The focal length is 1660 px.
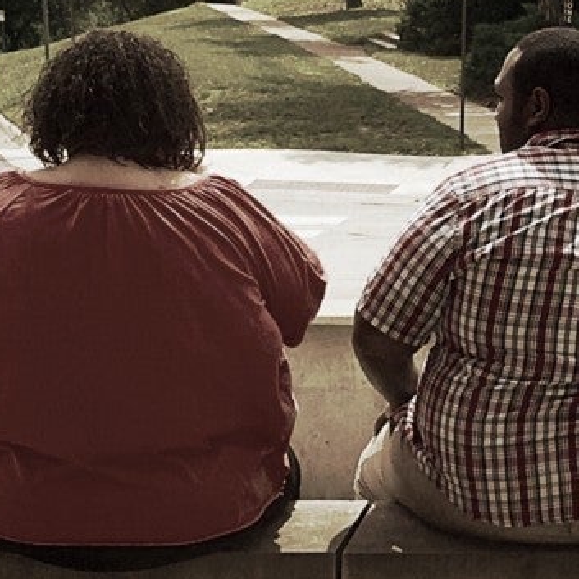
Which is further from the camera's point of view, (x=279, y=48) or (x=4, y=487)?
(x=279, y=48)

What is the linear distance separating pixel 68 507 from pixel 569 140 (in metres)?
1.10

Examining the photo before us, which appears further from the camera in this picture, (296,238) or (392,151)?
(392,151)

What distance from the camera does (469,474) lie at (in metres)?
2.95

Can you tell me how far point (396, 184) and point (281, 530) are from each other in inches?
630

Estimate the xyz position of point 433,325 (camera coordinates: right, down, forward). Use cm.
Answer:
(26, 6, 297)

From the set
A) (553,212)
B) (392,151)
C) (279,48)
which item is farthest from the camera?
(279,48)

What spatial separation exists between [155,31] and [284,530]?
32.4 m

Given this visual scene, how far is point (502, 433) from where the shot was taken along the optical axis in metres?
2.87

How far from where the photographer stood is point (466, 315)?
2870 millimetres

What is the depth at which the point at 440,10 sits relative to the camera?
101ft

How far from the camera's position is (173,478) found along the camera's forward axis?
2.93m

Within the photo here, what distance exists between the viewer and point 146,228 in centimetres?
288

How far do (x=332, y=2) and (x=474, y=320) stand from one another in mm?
39295

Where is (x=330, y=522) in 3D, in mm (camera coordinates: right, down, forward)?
(79, 445, 3186)

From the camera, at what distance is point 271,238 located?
9.92ft

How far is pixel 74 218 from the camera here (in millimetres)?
2872

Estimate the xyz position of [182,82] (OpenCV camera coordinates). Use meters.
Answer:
(-0.20, -0.38, 3.07)

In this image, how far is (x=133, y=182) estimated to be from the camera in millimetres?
2938

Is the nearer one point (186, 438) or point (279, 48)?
point (186, 438)

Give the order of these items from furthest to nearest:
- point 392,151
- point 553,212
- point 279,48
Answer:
point 279,48
point 392,151
point 553,212

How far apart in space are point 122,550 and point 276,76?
82.7ft

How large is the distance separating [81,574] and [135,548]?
116mm
